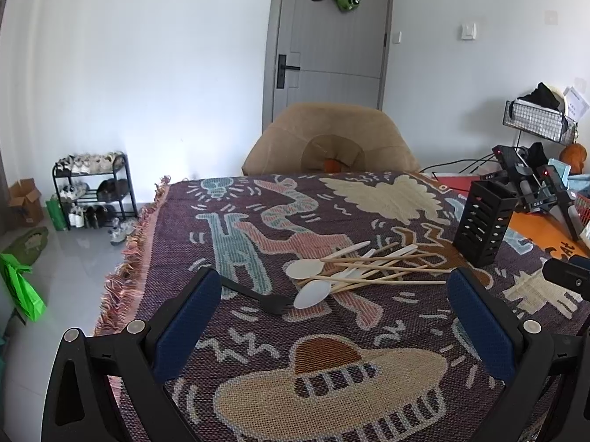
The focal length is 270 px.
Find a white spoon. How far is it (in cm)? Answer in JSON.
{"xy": [300, 269], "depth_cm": 34.1}
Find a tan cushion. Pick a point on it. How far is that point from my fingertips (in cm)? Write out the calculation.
Where the fingertips would meet: at (332, 260), depth ≈ 13.1 cm
Tan cushion: at (309, 134), depth ≈ 88.7 cm
Forward = object depth − fingertip depth = 88.7 − 13.1 = 75.6 cm
Right of the fingertips ≈ -7.7 cm
Down from the fingertips ≈ -21.6 cm
Distance = √(forward² + right² + down²) = √(75.6² + (-7.7)² + (-21.6)²) = 79.0 cm
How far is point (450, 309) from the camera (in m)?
0.294
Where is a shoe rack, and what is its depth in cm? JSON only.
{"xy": [119, 166], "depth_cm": 136.0}
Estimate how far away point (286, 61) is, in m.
1.630
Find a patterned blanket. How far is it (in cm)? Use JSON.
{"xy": [375, 368], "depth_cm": 21.9}
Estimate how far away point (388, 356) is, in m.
0.233
